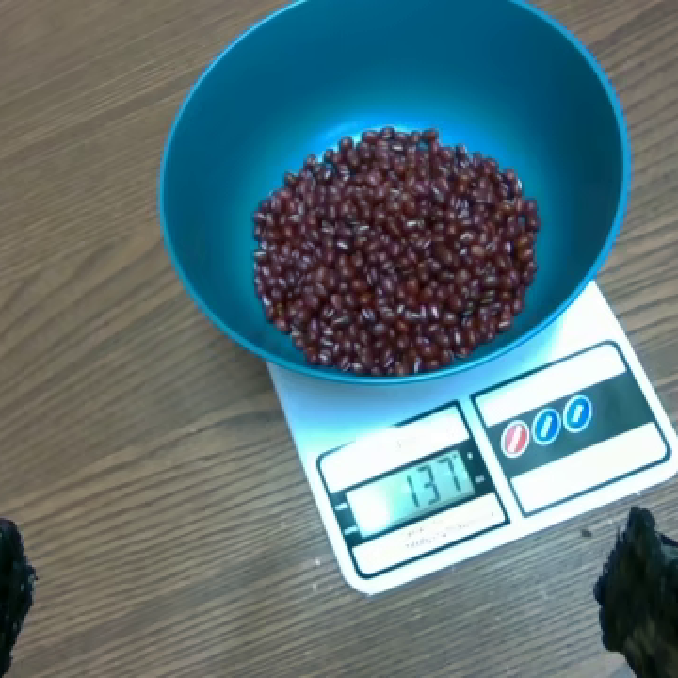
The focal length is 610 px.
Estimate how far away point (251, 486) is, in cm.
29.2
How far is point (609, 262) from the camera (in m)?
0.301
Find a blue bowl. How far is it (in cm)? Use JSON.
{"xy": [345, 66], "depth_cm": 27.4}
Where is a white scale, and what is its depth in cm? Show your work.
Position in the image: (458, 460)
Edges: (309, 485), (639, 363)
Size in the image = √((639 - 309)² + (485 - 363)²) = 352 px
Real size ≈ 15.3 cm
Distance from the camera = focal length · real size / size in the image = 610 · 15.3 / 352 = 26.5 cm
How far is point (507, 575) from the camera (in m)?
0.263
